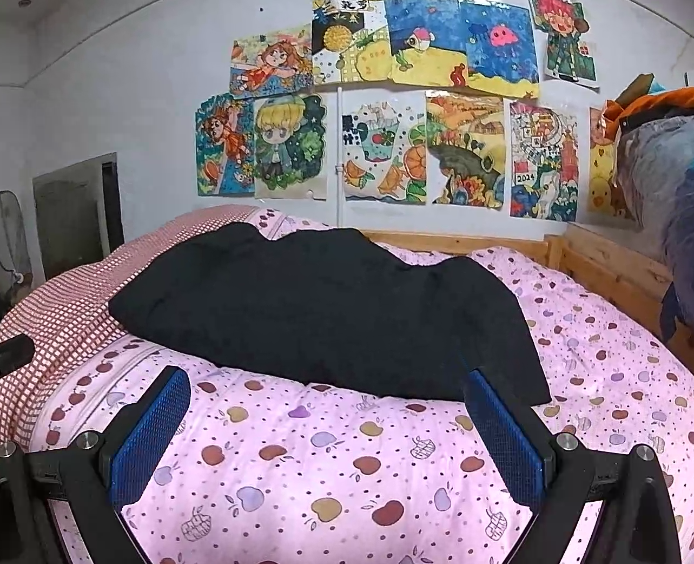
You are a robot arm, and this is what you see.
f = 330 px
Which is more close to camera, the surface at [491, 502] or the surface at [58, 211]?
=> the surface at [491, 502]
Which is more close to camera, the surface at [358, 140] or the surface at [199, 195]?
=> the surface at [358, 140]
Which is more close to camera, the surface at [289, 105] or the surface at [418, 415]?
=> the surface at [418, 415]
Length of the straight line joining the surface at [199, 195] and the surface at [491, 502]?
=> 125.7 cm
Is the surface at [597, 382] out past 60 cm from the camera?
=> no
Find the real distance, not the image one, between the surface at [418, 415] and the surface at [358, 140].
=> 90.1 cm
